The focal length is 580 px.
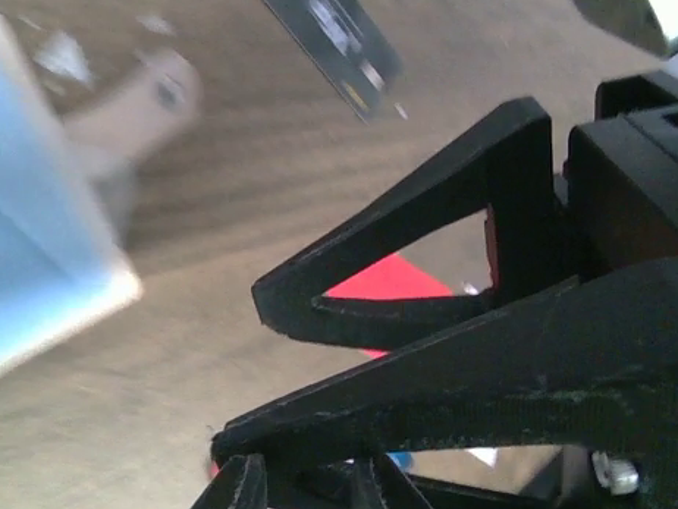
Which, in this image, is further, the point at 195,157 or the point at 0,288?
the point at 195,157

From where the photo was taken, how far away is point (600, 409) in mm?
70

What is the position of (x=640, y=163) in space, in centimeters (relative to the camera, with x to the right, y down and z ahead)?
(5.1, -1.5, 10.1)

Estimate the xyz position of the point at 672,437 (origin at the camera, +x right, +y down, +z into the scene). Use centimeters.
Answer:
(3.9, 2.1, 6.8)

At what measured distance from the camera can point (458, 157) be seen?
131 mm

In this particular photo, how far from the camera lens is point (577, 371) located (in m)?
0.071

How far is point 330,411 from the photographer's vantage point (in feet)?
0.296

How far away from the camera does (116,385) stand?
0.618 feet

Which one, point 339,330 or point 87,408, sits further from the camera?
point 87,408

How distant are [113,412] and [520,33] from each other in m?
0.381

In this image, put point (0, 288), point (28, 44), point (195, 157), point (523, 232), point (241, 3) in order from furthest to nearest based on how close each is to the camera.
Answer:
point (241, 3), point (195, 157), point (28, 44), point (0, 288), point (523, 232)

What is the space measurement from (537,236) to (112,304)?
137 millimetres

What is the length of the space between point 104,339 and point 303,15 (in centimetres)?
18.0

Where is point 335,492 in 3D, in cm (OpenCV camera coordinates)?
(-0.1, 4.2, 10.1)

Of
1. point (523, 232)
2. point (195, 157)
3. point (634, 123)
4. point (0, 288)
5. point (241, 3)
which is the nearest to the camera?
point (634, 123)

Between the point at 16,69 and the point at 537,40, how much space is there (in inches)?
14.85

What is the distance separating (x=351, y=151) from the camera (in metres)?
0.286

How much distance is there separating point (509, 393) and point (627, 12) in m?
0.062

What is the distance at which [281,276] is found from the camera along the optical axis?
0.142 metres

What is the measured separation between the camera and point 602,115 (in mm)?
139

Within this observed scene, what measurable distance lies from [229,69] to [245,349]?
4.64 inches

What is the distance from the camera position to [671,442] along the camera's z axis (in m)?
0.068

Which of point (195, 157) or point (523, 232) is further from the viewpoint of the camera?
point (195, 157)
